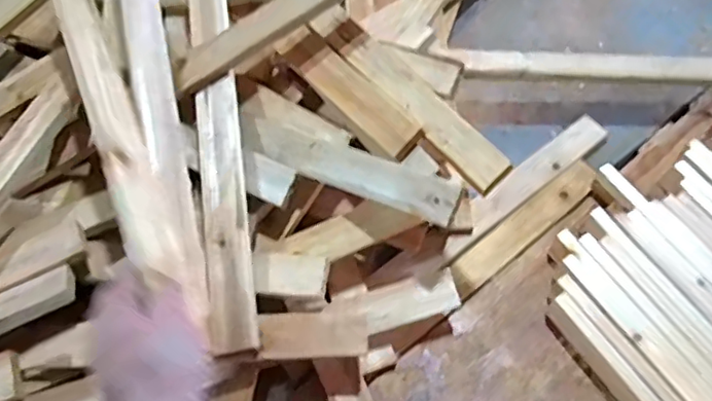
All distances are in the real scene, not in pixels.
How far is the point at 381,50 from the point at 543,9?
385 mm

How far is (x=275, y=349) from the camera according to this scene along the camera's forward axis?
559 millimetres

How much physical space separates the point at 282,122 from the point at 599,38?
1.677 ft

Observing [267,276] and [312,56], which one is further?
[312,56]

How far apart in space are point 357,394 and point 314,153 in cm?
23.8

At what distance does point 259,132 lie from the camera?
0.627 metres

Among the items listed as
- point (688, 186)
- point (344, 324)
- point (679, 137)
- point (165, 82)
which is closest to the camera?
point (344, 324)

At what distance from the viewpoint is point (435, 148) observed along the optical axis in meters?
0.588

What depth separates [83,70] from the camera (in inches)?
22.13

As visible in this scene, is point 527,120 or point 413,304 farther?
point 527,120

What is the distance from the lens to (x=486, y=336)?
2.097ft

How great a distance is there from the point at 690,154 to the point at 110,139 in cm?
61.5

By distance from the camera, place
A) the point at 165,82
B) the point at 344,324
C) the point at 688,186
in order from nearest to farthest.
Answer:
the point at 344,324, the point at 165,82, the point at 688,186

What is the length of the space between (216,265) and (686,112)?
2.065ft

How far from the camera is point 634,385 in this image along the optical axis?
0.569m

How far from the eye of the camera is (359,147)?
0.618 m

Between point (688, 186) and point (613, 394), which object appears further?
point (688, 186)

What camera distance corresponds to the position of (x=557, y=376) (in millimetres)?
610

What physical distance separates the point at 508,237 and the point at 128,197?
408mm

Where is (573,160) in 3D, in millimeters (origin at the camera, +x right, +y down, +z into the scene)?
(266, -48, 752)

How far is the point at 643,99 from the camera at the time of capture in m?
0.808

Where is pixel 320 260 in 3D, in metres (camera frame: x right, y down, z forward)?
(-0.033, 0.057, 0.581)

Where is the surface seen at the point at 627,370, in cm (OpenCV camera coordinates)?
(25.3, 15.9, 57.5)
